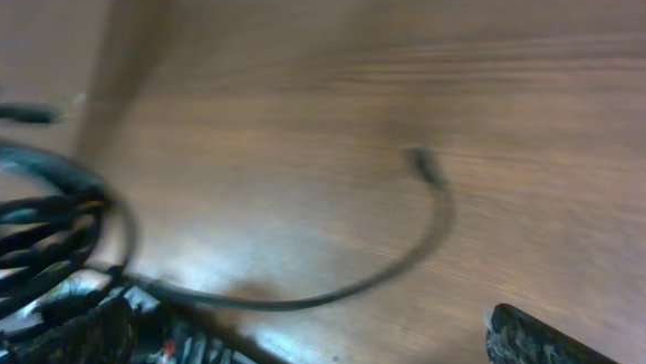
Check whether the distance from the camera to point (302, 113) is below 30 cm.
no
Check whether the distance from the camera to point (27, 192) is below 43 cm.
no
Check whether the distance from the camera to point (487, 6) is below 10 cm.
no
